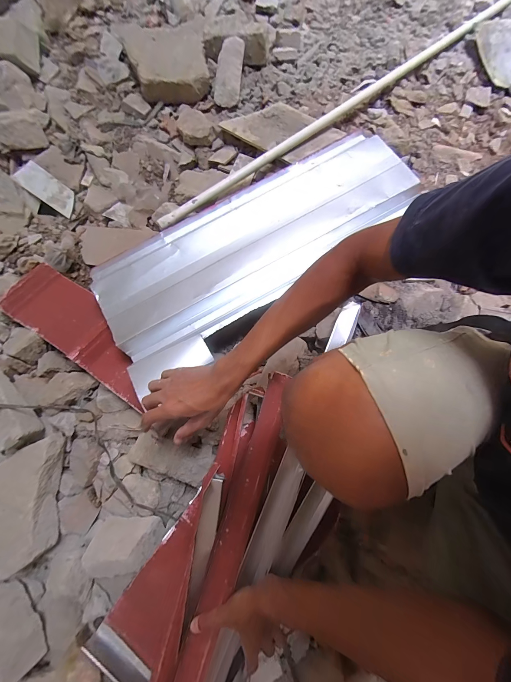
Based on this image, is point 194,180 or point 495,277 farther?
point 194,180

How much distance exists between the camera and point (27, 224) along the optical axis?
830mm

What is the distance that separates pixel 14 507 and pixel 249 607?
1.785ft

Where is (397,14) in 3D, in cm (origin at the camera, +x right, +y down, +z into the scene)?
(51.0, -117.1, 94.9)

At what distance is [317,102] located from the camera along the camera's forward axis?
34.92 inches

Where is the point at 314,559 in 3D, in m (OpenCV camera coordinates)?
(0.117, 0.435, 0.526)

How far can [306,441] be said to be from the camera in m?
0.19

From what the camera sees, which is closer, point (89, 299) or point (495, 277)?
point (495, 277)

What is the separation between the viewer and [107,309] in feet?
2.08

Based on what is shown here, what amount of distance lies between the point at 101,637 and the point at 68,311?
29.40 inches

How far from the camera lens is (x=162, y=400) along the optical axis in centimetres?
40.3

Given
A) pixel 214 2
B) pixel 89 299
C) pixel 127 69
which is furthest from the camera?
pixel 214 2

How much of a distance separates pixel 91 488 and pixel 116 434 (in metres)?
0.17

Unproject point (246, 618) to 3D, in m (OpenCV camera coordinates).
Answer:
(-0.014, 0.432, 0.412)

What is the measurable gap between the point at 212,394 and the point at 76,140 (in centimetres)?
100.4

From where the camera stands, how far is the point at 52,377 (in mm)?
689

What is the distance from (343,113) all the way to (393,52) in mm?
354

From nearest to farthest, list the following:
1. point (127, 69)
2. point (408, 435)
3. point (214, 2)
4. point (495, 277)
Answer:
point (408, 435)
point (495, 277)
point (127, 69)
point (214, 2)

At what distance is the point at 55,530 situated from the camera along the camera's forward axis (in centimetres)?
61.5

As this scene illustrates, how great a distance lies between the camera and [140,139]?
0.87 meters

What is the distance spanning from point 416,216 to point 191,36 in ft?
3.85

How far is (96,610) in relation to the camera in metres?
0.58

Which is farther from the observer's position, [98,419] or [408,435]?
[98,419]
